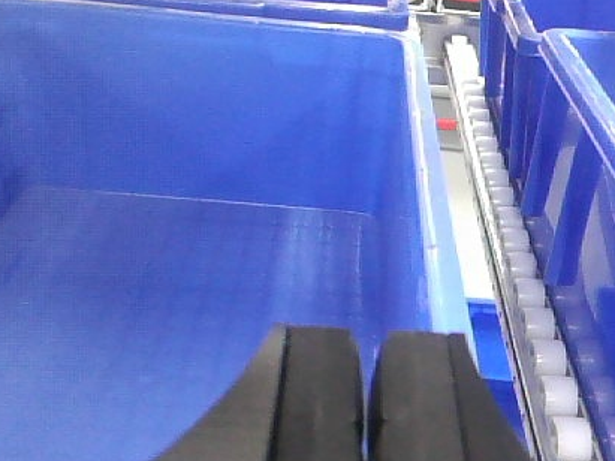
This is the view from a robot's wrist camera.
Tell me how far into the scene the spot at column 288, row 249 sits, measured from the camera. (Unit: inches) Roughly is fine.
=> 23 inches.
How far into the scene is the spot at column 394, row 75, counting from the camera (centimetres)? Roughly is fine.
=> 55 centimetres.
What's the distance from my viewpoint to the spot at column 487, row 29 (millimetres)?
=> 865 millimetres.
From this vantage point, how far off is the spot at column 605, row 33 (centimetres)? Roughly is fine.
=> 57 centimetres.
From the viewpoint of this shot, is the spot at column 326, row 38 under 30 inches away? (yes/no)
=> Yes.
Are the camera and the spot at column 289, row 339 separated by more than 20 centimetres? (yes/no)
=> No.
